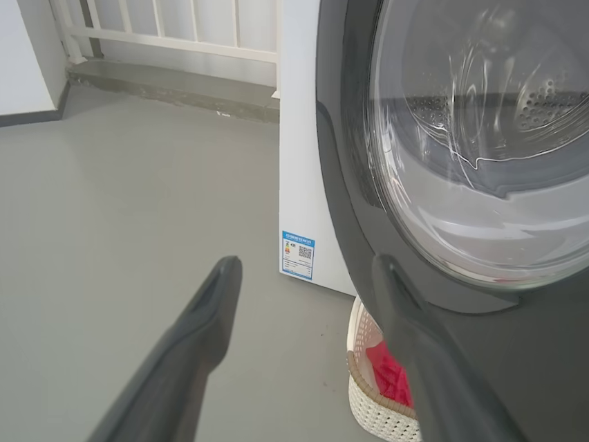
What's the z-distance of the small sticker at pixel column 297, row 254 from the camera?
Answer:
Approximately 0.660 meters.
how far is the point at column 21, row 419 from the small sticker at pixel column 297, row 254 in real life
Answer:
Just about 0.496 meters.
Work out how far the point at column 293, row 290 is from the camera's viewpoint.
Answer:
0.695 meters or so.
Depth estimate for the point at column 110, row 227, please.
Answer:
0.782 meters or so.
If you measured from the camera, how much farther would the point at column 270, row 229 be than the point at column 293, row 295?
Answer:
About 0.149 meters further away.
the camera and the point at column 108, row 267 less than 0.5 meters apart?
Answer:
Nope.
